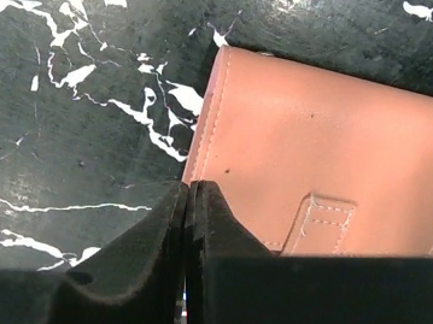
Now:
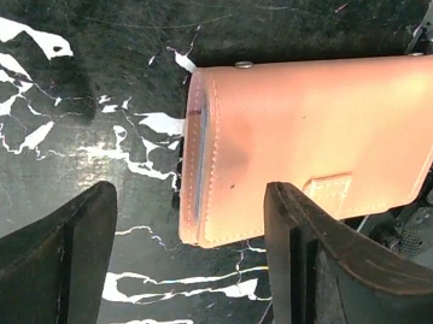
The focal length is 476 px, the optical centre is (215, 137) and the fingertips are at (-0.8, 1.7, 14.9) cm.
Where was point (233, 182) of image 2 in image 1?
[228, 167]
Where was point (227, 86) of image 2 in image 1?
[240, 64]
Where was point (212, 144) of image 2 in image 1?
[214, 119]
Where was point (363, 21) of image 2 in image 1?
[403, 51]
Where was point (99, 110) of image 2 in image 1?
[136, 67]
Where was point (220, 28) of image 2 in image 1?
[259, 17]
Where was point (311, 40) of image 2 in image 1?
[347, 56]
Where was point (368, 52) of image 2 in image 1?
[405, 86]
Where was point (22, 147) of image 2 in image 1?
[63, 82]
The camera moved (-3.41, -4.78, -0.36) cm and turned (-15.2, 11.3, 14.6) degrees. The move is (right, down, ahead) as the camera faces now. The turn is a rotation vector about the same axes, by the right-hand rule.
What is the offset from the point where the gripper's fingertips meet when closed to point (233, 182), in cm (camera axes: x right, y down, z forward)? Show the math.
In image 1: (228, 167)
Lens distortion: small
Without the rotation = (228, 167) rotated by (15.2, -11.3, -14.6) degrees = (124, 48)
Disparity in y = 48 - 182 = -134 px
Pixels from centre = 48 - 137 = -89 px
Depth = (focal length * move down - pixels from centre * move ahead) / disparity = (476 * (-4.78) - (-89) * (-0.36)) / (-134) = (-2275.28 - 32.04) / (-134) = -2307.32 / (-134) = 17.2 cm
Right of the camera = (x - centre x) * depth / focal length = (233 - 215) * 17.2 / 476 = 0.7 cm
Down from the camera = (y - centre y) * depth / focal length = (182 - 137) * 17.2 / 476 = 1.6 cm
Offset = (right, down, depth) - fingertips = (0.7, 1.6, 17.2) - (-0.8, 1.7, 14.9) = (1.5, -0.1, 2.3) cm
Between the fingers? maybe
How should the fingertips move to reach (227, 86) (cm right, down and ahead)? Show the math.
In image 1: (240, 64)
Lens distortion: small
Without the rotation = (240, 64) rotated by (15.2, -11.3, -14.6) degrees = (106, -67)
Disparity in y = -67 - 86 = -153 px
Pixels from centre = -67 - 137 = -204 px
Depth = (focal length * move down - pixels from centre * move ahead) / disparity = (476 * (-4.78) - (-204) * (-0.36)) / (-153) = (-2275.28 - 73.44) / (-153) = -2348.72 / (-153) = 15.4 cm
Right of the camera = (x - centre x) * depth / focal length = (227 - 215) * 15.4 / 476 = 0.4 cm
Down from the camera = (y - centre y) * depth / focal length = (86 - 137) * 15.4 / 476 = -1.6 cm
Offset = (right, down, depth) - fingertips = (0.4, -1.6, 15.4) - (-0.8, 1.7, 14.9) = (1.2, -3.3, 0.5) cm
Between the fingers? no
